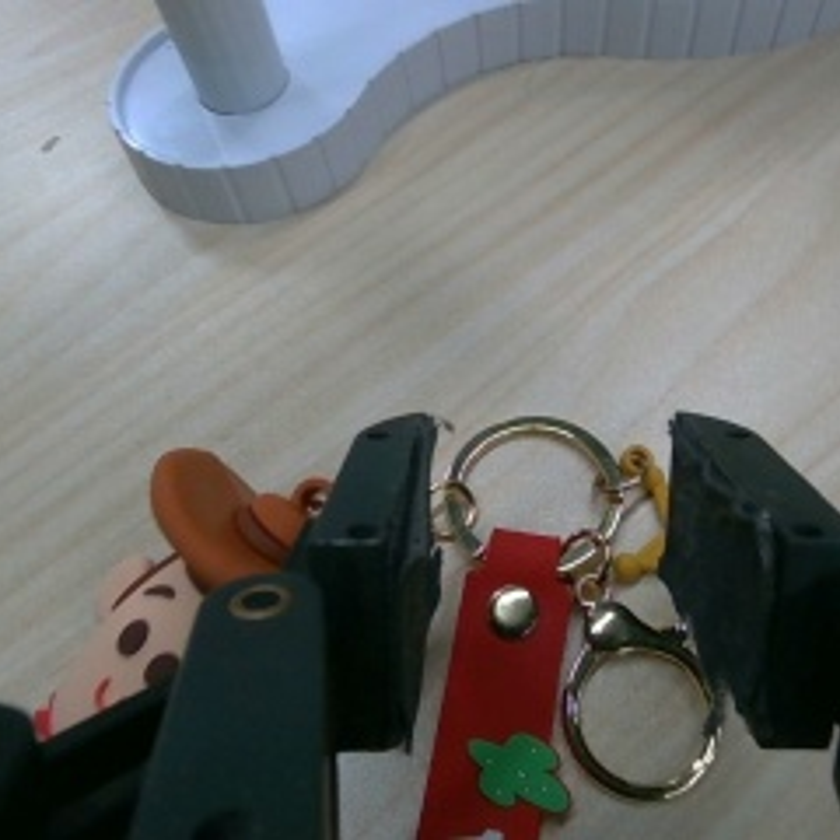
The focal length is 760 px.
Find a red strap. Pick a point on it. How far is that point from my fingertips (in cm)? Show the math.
Where the fingertips would meet: at (555, 470), depth ≈ 11.4 cm
Red strap: at (502, 670), depth ≈ 11.1 cm
Forward = object depth - fingertip depth = 11.1 - 11.4 = -0.3 cm
Right of the fingertips ≈ -0.8 cm
Down from the fingertips ≈ 2.9 cm
Distance = √(forward² + right² + down²) = √((-0.3)² + (-0.8)² + 2.9²) = 3.0 cm
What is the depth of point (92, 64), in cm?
19.1
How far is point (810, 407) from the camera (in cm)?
13.3
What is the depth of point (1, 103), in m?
0.187
